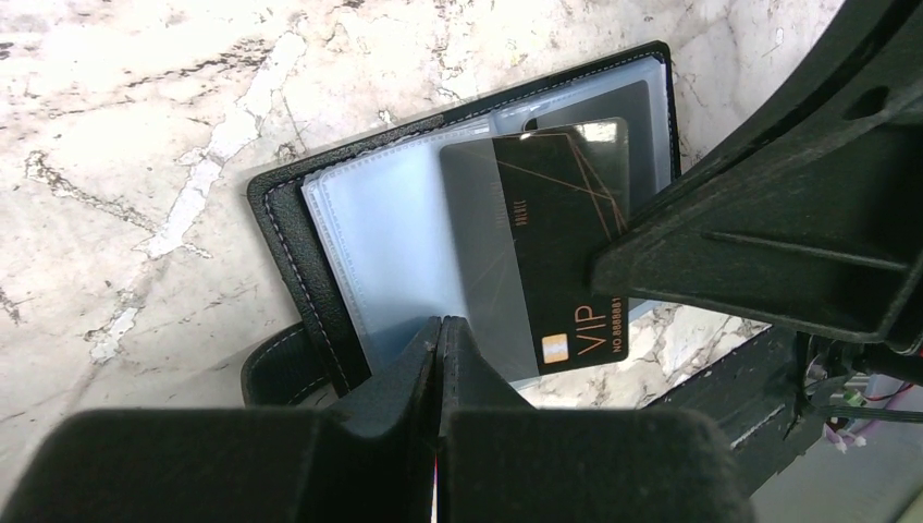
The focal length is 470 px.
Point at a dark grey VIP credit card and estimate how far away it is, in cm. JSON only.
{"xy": [558, 166], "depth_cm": 14.4}
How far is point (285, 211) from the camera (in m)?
0.12
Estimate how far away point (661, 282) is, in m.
0.14
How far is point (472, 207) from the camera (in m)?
0.14
